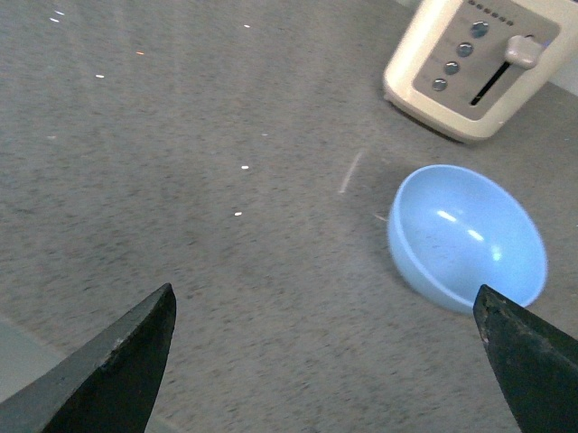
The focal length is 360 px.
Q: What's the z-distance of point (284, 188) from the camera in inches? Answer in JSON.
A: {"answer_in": 13.6}
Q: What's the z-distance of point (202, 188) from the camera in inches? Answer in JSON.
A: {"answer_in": 12.7}
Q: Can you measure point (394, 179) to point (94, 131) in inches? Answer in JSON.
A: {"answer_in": 11.9}
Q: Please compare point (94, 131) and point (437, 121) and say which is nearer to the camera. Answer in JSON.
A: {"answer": "point (94, 131)"}
